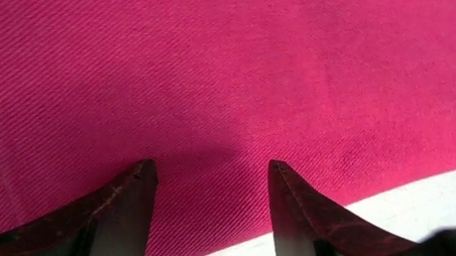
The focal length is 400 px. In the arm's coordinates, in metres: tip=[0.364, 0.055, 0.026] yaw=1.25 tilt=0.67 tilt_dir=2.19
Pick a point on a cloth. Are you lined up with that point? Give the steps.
Cloth: pixel (261, 11)
Going straight down, the gripper lands at: (203, 163)
Error right in the image ≈ 0.029 m
Error up in the image ≈ 0.056 m
Image right, in the arm's axes = (cos(yaw), sin(yaw)) = (cos(1.25), sin(1.25)) = (0.315, 0.949)
Image up, in the arm's axes = (-sin(yaw), cos(yaw)) = (-0.949, 0.315)
Move = error right × image right + error up × image up = 0.029 × (0.315, 0.949) + 0.056 × (-0.949, 0.315) = (-0.044, 0.045) m
Goal = tip + move = (0.364, 0.055) + (-0.044, 0.045) = (0.320, 0.100) m
Length of the move = √((-0.044)² + 0.045²) = 0.063 m
Lined up (within 0.02 m)? 0.063 ≥ 0.02, so no
